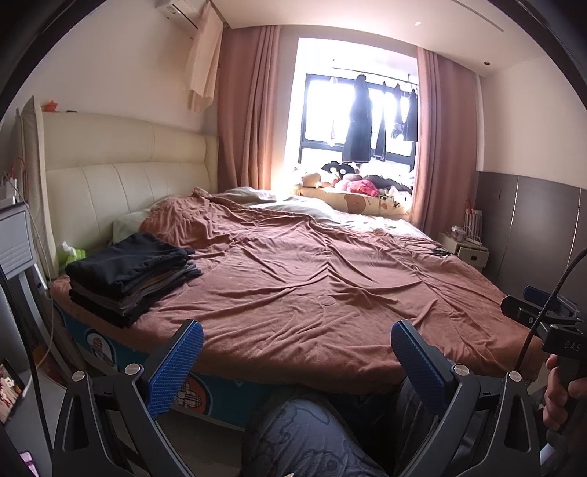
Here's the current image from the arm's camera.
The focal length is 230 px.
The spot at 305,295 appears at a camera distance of 0.64 m.
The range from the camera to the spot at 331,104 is 2.12 m.
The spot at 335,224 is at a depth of 1.47 m.
